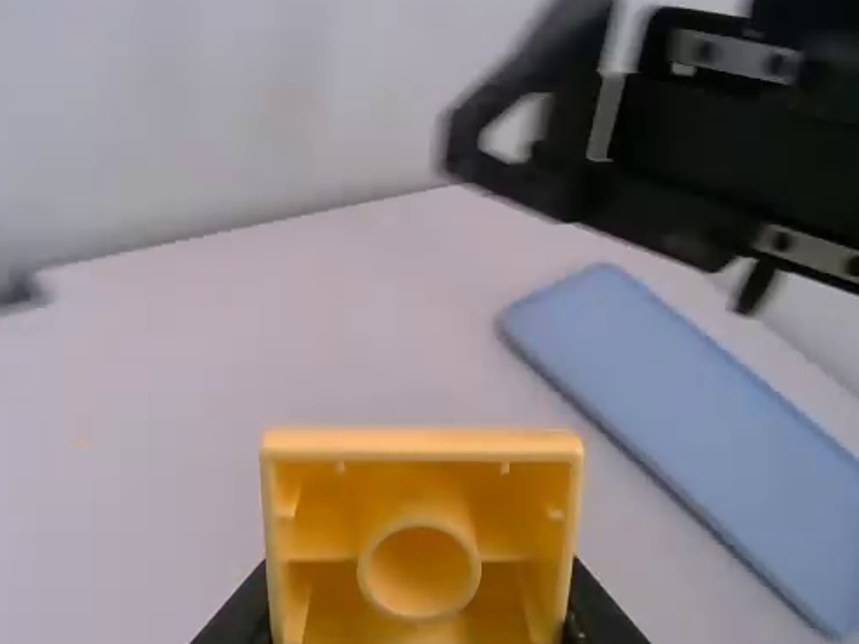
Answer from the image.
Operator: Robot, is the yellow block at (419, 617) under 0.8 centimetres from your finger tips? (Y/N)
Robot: N.
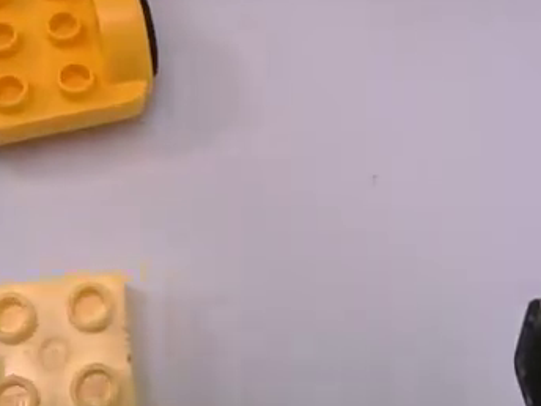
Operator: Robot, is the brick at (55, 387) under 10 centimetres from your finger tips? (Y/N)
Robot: Y.
